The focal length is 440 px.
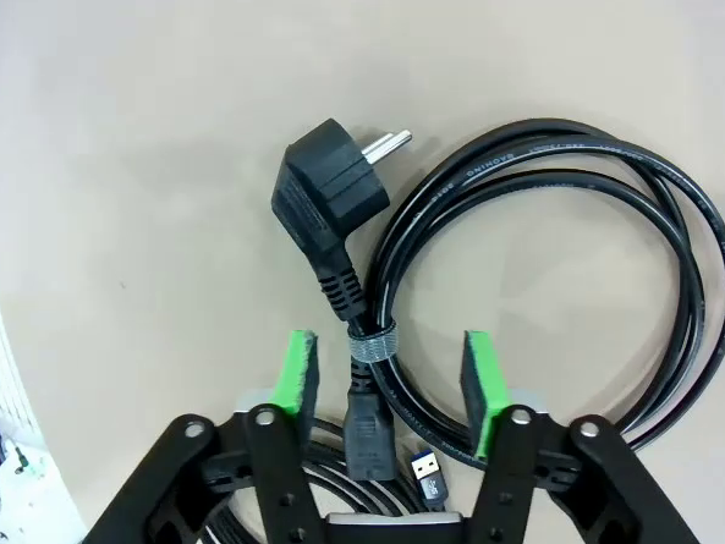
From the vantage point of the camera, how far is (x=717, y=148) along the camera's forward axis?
0.129 metres

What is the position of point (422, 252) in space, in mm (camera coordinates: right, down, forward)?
(23, -8, 169)

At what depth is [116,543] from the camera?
0.209 feet

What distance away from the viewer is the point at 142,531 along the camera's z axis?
6.8 cm

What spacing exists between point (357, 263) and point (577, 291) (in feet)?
0.292

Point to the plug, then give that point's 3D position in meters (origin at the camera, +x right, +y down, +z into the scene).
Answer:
(328, 192), at (-0.010, -0.024, 0.133)

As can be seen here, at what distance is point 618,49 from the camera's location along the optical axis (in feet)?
0.421

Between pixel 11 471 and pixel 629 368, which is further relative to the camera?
pixel 11 471

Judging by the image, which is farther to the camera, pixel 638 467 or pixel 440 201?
pixel 440 201

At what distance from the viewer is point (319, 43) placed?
5.96 inches

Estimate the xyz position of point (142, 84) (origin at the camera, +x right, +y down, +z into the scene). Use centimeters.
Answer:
(-10.0, -8.5, 17.0)

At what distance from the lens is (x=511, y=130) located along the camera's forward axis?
141mm

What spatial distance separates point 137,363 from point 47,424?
151 millimetres

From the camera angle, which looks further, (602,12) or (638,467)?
(602,12)

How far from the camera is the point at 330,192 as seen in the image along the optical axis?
13.3 cm

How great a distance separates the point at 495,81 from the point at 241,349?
15.9 cm

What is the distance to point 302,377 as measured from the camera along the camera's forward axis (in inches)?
4.74

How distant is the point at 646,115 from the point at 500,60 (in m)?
0.059
